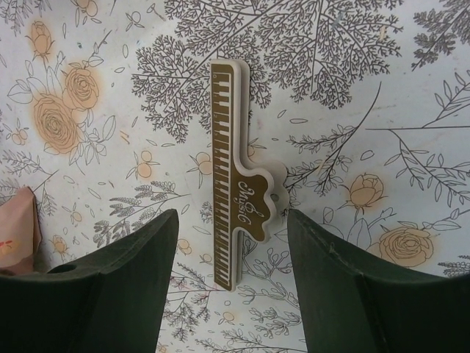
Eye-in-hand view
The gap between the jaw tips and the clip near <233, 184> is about 0.9 in.
